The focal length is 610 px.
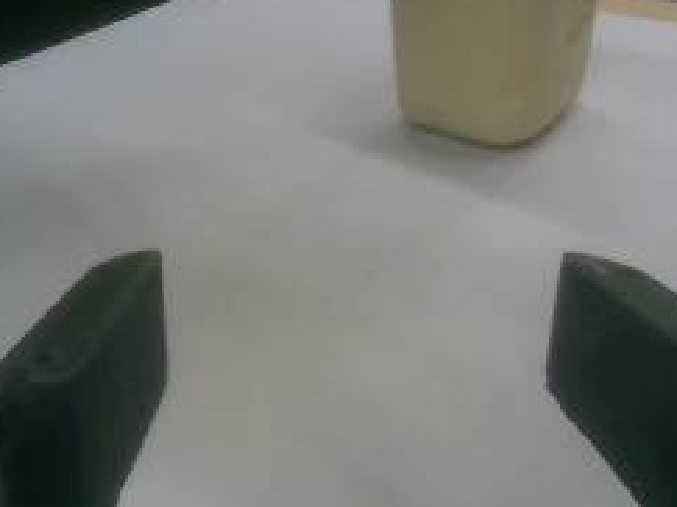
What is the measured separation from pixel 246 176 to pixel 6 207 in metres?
0.14

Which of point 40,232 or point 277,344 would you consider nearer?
point 277,344

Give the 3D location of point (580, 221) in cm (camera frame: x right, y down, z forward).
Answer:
(10.6, -1.4, 27.2)

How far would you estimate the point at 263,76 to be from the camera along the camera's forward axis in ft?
1.40

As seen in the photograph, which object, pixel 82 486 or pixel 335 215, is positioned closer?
pixel 82 486

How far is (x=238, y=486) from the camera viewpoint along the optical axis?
189mm

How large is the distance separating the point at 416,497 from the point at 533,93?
0.661ft

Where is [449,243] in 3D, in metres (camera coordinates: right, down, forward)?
(0.048, -0.004, 0.269)

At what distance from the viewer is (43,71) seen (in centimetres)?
47.7

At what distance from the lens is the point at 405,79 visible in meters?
0.33

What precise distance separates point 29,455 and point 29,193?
0.31 m

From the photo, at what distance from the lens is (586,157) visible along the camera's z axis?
31.0 centimetres

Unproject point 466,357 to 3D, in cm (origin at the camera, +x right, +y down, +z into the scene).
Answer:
(4.5, 3.7, 22.0)

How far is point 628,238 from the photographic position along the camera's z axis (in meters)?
0.26

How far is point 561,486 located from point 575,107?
0.774 feet

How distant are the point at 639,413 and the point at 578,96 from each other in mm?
314

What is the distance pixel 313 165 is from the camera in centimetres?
32.9

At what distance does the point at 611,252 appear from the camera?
255mm

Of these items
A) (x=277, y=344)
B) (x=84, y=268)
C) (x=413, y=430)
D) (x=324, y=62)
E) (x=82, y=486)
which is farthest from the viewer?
(x=324, y=62)

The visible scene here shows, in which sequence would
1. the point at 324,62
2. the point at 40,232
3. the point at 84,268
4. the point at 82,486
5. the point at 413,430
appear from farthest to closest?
the point at 324,62, the point at 40,232, the point at 84,268, the point at 413,430, the point at 82,486

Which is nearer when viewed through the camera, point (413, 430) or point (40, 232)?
point (413, 430)

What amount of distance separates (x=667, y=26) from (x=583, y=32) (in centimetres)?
15.9

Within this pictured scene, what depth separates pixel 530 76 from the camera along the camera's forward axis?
290 mm
